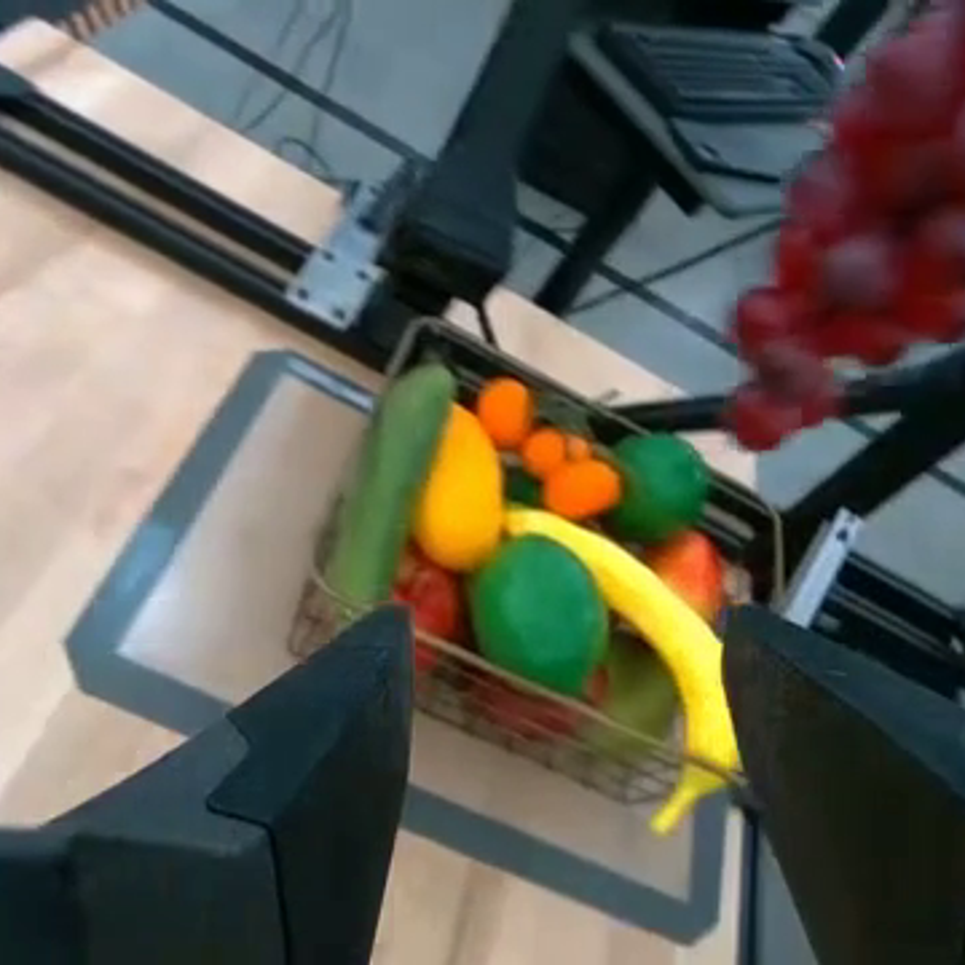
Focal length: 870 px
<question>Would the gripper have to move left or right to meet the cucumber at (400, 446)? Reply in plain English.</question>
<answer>To center on the cucumber at (400, 446), the arm must translate left.</answer>
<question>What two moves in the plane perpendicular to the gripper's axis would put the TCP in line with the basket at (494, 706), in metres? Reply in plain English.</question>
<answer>In the gripper's own frame, pointing the fingers straight at the basket at (494, 706) calls for a shift of 0.007 m left and 0.230 m down.</answer>
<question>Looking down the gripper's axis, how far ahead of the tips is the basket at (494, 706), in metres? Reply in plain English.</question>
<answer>The approach depth from the fingertips to the basket at (494, 706) is about 0.329 m.</answer>
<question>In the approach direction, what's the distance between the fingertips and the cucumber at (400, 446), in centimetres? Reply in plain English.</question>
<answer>Counting only the direction the gripper points, the cucumber at (400, 446) is ahead of the jaw tips by 34.8 cm.</answer>
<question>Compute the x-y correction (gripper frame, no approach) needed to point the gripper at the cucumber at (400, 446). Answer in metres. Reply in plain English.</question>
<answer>The sideways and vertical offset from the gripper's axis to the cucumber at (400, 446) is 0.057 m left and 0.081 m down.</answer>
